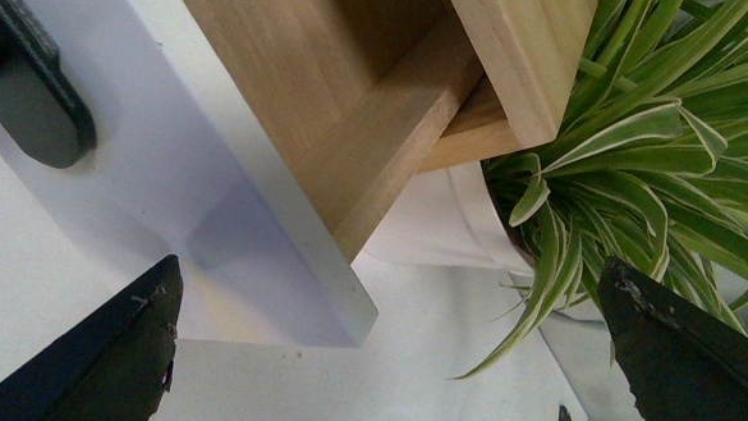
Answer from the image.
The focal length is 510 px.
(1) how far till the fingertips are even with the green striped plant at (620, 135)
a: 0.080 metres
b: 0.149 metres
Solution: a
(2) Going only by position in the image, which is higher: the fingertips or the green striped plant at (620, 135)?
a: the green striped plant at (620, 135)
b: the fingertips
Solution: a
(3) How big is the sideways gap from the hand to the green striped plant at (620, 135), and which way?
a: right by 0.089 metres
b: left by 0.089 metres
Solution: a
